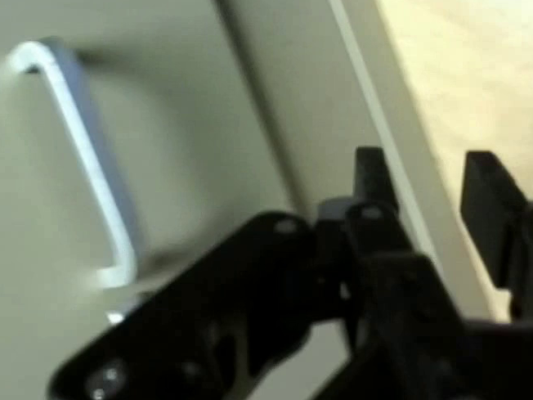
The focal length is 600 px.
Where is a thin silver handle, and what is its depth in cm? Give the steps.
Location: (42, 56)
Endpoints: (35, 41), (134, 279)
Apparent span = sqrt((134 - 35)**2 + (279 - 41)**2) = 258 px
Actual span ~ 9.0 cm
Depth = focal length * actual span / apparent span = 600 * 9.0 / 258 = 20.9 cm
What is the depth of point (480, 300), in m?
0.370
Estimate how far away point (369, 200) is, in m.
0.136
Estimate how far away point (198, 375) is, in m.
0.085
